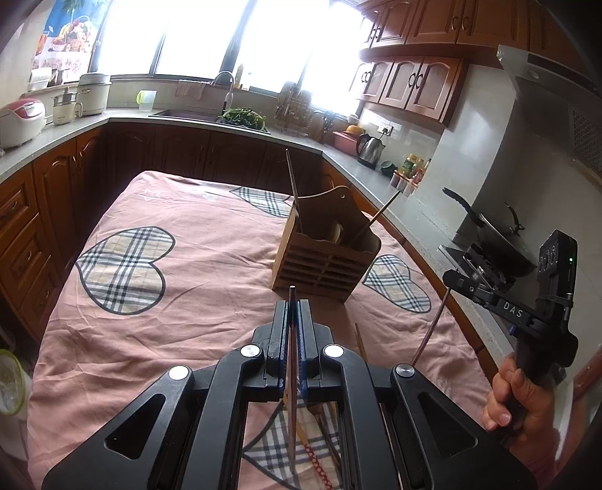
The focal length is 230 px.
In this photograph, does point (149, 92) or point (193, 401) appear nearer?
point (193, 401)

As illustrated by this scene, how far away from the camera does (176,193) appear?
53.7 centimetres

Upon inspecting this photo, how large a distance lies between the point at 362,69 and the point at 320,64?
433 millimetres

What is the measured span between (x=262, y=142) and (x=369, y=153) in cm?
76.0

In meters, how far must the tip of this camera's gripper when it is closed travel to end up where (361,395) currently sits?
0.082

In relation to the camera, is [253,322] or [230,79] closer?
[253,322]

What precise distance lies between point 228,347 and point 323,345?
0.767 ft

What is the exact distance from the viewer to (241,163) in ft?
4.490

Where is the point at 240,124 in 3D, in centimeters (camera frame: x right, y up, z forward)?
(-32.6, 80.7, 136.1)

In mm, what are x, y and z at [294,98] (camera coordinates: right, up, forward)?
(36, 1113, 1492)

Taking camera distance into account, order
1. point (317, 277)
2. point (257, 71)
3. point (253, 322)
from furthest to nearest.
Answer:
point (257, 71) > point (317, 277) > point (253, 322)

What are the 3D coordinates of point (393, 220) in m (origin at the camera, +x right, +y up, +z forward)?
(0.381, 0.097, 0.787)

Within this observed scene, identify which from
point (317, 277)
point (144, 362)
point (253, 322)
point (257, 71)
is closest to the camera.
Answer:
point (144, 362)

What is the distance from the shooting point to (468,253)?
670 mm

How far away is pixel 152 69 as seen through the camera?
1.294 meters

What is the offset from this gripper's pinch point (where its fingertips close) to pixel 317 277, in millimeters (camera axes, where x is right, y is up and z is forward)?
(47, -16, 250)

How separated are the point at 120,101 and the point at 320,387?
7.359 feet

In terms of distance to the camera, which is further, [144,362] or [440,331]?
[440,331]

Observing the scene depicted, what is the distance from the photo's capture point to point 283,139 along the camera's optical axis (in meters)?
1.328

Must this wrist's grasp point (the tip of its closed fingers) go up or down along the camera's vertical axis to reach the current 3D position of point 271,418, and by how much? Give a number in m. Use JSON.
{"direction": "down", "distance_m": 0.162}

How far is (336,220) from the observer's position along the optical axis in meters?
0.383

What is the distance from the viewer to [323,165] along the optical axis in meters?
1.391

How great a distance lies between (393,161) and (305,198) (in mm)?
1462

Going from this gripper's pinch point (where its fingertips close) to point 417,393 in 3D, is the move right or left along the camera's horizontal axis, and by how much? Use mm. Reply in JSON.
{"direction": "right", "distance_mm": 36}

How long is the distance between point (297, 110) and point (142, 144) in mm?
1130

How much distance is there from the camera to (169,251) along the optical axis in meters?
0.370

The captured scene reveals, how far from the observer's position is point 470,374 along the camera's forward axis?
324 millimetres
